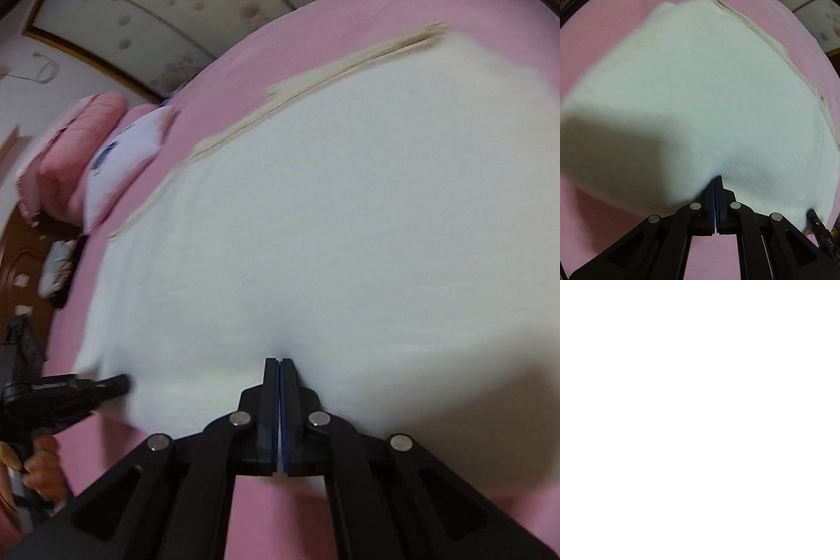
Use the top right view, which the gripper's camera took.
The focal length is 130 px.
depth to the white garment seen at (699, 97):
4.9 inches.
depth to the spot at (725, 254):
4.7 inches.
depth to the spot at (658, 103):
4.4 inches.
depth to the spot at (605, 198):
3.5 inches.
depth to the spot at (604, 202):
3.5 inches.
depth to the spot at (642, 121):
4.2 inches.
